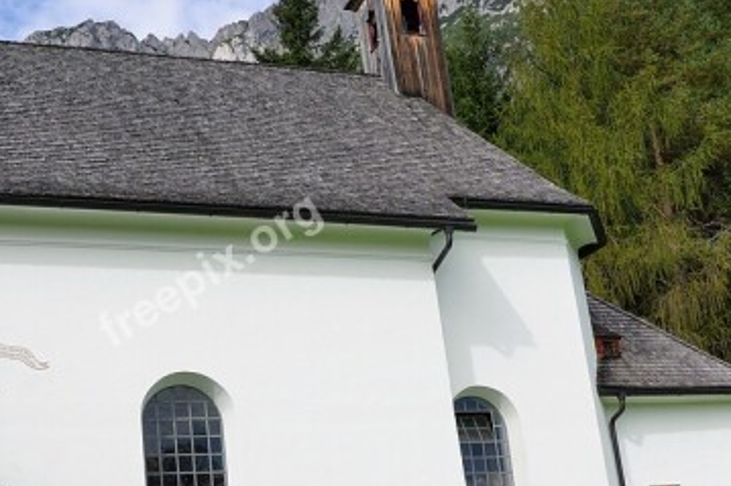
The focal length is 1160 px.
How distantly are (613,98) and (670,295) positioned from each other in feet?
17.7

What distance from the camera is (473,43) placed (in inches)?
1491

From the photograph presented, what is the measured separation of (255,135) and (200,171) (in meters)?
2.24

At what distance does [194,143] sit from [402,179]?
2.96m

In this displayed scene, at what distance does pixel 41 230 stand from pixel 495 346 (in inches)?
259

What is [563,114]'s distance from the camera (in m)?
30.1

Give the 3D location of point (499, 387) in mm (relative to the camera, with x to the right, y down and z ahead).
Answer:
(1850, 2016, 16177)

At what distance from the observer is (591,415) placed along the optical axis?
54.1 feet

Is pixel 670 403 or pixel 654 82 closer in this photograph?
pixel 670 403

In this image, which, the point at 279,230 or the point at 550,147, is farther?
the point at 550,147

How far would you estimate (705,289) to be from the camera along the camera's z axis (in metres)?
27.8

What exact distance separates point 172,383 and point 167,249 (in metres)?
1.66

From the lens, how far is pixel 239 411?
45.1 ft

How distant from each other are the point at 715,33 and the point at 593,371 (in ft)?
65.7

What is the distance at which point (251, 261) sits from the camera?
1456 centimetres

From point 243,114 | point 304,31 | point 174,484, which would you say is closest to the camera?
point 174,484

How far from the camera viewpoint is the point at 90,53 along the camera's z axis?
61.7 feet

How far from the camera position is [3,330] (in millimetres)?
12762

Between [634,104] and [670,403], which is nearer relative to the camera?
[670,403]

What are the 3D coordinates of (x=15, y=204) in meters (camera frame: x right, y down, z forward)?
(-3.97, -0.45, 12.88)

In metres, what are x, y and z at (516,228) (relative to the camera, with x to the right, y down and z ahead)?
(2.18, -0.19, 17.27)

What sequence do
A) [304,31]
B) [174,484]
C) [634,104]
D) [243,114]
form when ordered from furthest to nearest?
[304,31]
[634,104]
[243,114]
[174,484]

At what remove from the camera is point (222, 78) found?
63.5ft
